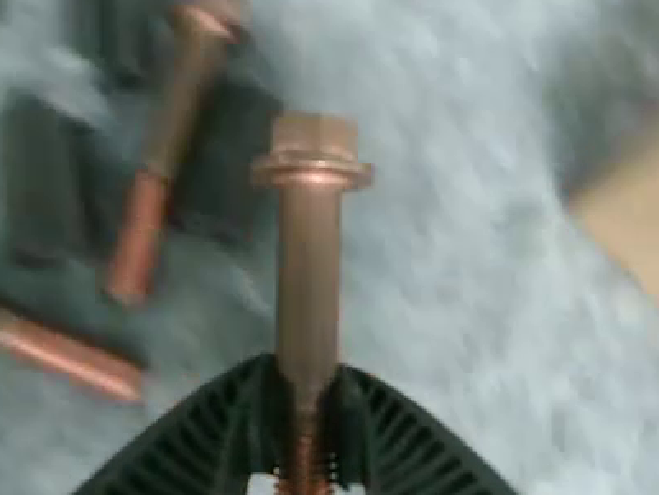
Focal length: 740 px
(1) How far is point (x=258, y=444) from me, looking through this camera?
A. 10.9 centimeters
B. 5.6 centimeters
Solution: A. 10.9 centimeters
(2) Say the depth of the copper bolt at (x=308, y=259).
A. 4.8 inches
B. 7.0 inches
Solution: A. 4.8 inches
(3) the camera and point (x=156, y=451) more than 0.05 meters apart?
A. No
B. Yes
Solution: B. Yes
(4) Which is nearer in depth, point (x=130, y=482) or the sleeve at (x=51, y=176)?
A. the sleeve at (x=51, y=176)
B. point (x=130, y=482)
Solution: B. point (x=130, y=482)
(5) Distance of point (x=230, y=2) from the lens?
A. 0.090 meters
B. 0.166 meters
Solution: B. 0.166 meters
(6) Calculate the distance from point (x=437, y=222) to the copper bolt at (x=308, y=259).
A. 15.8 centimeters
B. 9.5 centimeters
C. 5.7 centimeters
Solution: C. 5.7 centimeters
